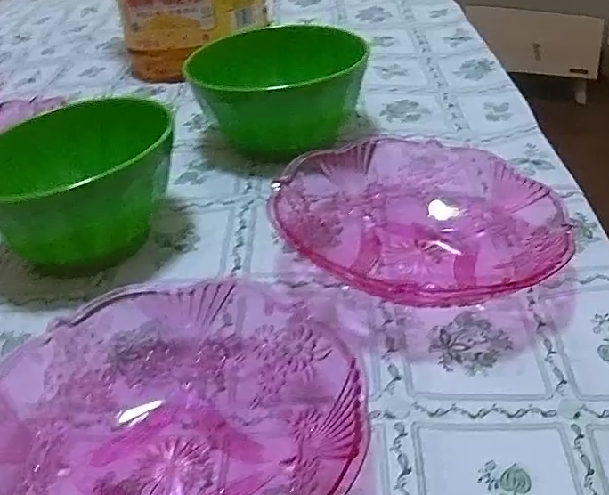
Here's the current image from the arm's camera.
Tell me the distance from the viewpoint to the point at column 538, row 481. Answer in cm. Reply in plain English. 27.0 centimetres or so.
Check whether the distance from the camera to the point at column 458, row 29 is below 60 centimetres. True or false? false
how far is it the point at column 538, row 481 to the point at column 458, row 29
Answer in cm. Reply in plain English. 63.1 centimetres or so.
